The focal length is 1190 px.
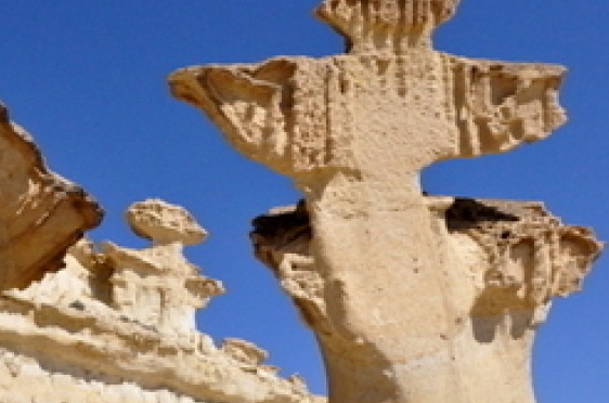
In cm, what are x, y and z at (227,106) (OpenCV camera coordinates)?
(-85, -105, 1314)

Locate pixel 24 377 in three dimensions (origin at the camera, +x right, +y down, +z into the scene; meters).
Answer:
(-3.77, 2.37, 15.92)

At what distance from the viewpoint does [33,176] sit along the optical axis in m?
10.0

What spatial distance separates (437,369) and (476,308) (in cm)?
135

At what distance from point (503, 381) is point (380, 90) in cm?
347

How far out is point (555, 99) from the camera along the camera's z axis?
1430 centimetres

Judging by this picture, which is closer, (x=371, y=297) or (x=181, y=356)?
(x=371, y=297)

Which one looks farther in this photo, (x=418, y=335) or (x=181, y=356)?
(x=181, y=356)

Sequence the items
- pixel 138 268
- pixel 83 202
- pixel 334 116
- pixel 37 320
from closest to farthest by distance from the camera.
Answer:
pixel 83 202 < pixel 334 116 < pixel 37 320 < pixel 138 268

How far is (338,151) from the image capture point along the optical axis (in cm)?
1286

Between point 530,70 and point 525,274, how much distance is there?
2.51 m

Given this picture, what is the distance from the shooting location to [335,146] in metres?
12.9

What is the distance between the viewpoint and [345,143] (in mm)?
12911

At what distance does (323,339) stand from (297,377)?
1041 centimetres

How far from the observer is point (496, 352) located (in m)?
13.2

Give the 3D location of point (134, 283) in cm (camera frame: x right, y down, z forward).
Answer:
(-296, 143, 2076)

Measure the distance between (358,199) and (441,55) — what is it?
220 cm

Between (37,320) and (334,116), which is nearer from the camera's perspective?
(334,116)

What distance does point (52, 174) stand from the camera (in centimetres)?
1016

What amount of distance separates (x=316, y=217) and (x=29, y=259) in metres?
3.26

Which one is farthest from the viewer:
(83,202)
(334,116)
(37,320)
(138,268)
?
(138,268)

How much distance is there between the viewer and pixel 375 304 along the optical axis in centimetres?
1225

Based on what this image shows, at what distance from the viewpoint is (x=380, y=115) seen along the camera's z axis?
13169 mm
